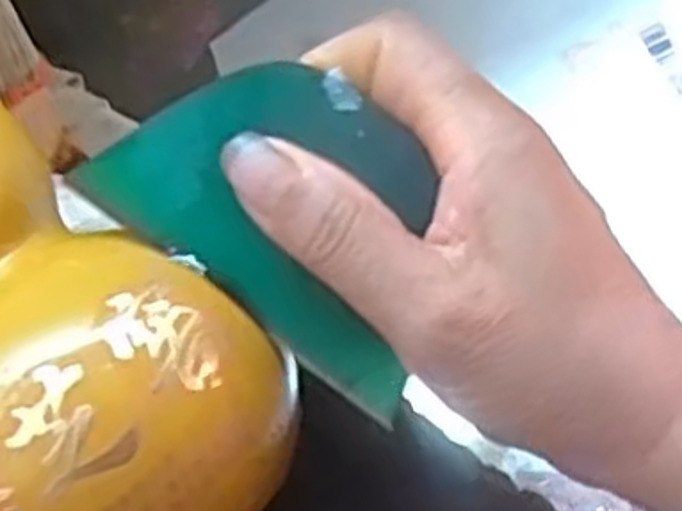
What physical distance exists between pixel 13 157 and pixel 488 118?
0.113 metres

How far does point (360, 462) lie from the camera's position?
0.317 m

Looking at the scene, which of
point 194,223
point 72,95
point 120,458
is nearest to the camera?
point 120,458

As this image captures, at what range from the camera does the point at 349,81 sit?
0.908 ft

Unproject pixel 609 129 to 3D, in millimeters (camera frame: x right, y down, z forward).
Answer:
(99, -47, 421)

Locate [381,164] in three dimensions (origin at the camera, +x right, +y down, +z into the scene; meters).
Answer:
(0.010, -0.021, 0.271)

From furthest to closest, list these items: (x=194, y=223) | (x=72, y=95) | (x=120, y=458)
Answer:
(x=72, y=95), (x=194, y=223), (x=120, y=458)

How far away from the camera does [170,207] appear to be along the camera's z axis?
265 millimetres

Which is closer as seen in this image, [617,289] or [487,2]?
[617,289]

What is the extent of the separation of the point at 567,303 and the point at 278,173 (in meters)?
0.070

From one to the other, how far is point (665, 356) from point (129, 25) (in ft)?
0.962

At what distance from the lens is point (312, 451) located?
1.040ft

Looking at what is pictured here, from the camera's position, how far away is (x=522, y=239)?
251mm

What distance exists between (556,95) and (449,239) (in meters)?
0.188

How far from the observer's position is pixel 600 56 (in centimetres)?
43.5

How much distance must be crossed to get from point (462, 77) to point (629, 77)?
0.590ft

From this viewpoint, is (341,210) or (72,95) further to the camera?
(72,95)

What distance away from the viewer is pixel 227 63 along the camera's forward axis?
459 mm

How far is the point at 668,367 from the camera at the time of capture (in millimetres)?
251

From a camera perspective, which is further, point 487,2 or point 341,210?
point 487,2

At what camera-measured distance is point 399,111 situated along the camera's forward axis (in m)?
0.276

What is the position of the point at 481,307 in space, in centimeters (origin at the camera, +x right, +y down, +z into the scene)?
(3.0, 1.1, 24.6)
